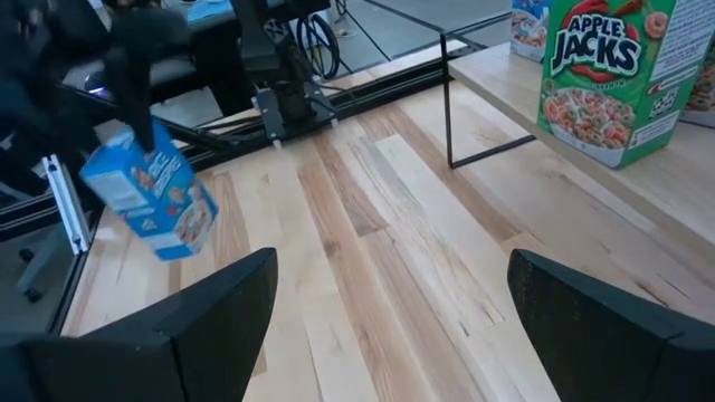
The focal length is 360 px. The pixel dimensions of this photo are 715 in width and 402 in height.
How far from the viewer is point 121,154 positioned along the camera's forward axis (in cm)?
30.4

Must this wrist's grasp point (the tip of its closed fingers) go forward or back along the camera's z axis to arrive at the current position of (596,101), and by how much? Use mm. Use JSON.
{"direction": "forward", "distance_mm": 114}

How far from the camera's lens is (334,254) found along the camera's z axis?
1.415 ft

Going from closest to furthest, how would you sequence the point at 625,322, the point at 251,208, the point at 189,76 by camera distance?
1. the point at 625,322
2. the point at 251,208
3. the point at 189,76

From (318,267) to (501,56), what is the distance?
0.310m

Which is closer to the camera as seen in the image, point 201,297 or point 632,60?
point 201,297

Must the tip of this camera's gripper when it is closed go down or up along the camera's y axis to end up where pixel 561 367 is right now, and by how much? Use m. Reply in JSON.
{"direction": "down", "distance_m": 0.020}

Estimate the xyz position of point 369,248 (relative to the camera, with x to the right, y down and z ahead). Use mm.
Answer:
(8, 53, 426)

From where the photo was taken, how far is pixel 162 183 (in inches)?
13.46

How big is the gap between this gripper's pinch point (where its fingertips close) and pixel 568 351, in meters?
0.048

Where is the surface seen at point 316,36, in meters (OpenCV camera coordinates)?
(-0.183, -0.667, 1.431)

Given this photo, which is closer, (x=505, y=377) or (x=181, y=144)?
(x=505, y=377)

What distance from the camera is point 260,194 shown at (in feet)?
1.794

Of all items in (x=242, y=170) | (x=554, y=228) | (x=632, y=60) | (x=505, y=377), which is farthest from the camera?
(x=242, y=170)

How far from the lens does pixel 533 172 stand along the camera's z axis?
0.463 m

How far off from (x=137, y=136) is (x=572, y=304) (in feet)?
1.134

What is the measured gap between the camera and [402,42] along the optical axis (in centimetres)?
323.6

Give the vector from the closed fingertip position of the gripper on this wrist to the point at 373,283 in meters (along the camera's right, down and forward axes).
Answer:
(0.001, 0.067, 0.280)

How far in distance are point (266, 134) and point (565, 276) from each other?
1.991ft

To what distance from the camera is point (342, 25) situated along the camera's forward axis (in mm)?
3867

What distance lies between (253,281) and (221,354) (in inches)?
0.71

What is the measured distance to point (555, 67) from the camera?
24.1 cm

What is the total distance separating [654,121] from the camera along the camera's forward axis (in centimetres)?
21.3

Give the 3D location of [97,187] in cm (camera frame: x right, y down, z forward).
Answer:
(-22.9, -1.5, 31.0)

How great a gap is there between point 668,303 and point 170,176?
0.469 meters

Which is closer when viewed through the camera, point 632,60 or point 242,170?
point 632,60

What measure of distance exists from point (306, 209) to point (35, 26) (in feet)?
1.063
